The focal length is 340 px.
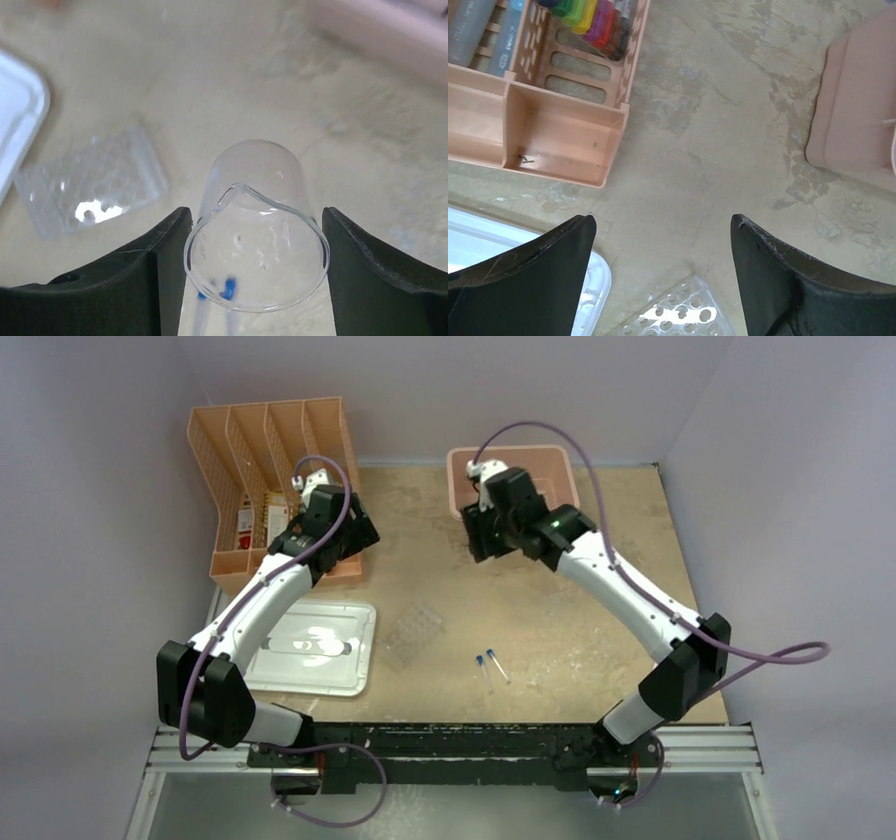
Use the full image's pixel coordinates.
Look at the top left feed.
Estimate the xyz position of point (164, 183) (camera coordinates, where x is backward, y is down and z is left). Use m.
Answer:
(-0.377, 0.017, 0.063)

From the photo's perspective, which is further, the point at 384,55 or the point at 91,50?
the point at 91,50

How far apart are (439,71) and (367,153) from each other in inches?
4.23

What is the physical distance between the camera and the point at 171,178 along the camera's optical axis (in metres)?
0.38

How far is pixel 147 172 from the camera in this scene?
37.8cm

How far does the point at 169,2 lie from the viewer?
1.181ft

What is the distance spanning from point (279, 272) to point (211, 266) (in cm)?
2.7

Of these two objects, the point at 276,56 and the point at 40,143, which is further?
the point at 40,143

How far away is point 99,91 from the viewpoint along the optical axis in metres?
0.38

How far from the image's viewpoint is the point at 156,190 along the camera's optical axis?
1.242ft

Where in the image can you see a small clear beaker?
(256, 189)

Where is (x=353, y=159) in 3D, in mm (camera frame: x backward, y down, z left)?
(-348, -10, -137)

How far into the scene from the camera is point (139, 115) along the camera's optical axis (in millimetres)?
374

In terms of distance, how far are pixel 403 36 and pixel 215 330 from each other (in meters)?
0.35

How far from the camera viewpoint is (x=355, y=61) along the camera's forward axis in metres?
0.34

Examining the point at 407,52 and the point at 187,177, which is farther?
the point at 187,177

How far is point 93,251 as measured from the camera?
15.54 inches

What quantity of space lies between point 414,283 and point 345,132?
303mm
